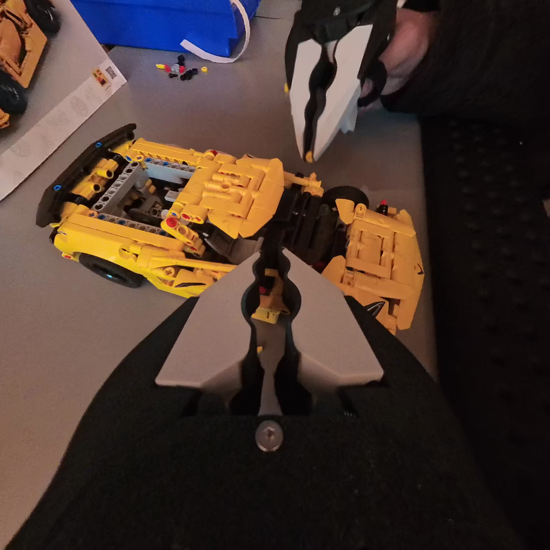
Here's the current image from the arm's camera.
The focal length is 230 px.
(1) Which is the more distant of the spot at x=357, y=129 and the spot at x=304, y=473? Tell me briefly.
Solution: Probably the spot at x=357, y=129.
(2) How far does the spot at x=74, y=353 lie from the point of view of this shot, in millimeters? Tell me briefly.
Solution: The spot at x=74, y=353 sits about 169 millimetres away.
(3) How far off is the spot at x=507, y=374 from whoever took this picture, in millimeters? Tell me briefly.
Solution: Estimated at 146 millimetres.
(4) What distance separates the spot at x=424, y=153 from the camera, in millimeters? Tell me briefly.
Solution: 267 millimetres, roughly.
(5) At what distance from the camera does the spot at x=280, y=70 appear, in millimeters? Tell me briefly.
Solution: Its depth is about 361 millimetres.
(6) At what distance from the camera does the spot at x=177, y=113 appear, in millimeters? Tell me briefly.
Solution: 307 millimetres from the camera.
